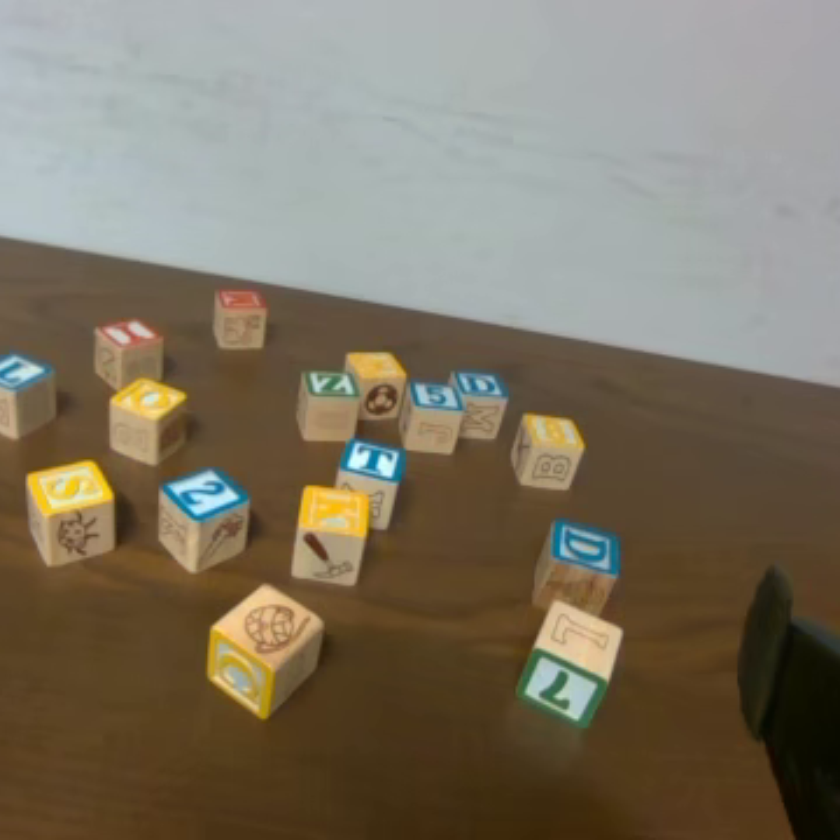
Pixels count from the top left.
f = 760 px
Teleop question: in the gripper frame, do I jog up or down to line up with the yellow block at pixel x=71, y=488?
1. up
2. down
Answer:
2
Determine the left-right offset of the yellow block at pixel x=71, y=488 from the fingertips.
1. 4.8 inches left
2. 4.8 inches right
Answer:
1
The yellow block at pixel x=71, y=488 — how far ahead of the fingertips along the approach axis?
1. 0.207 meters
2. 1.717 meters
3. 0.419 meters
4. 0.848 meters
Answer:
1
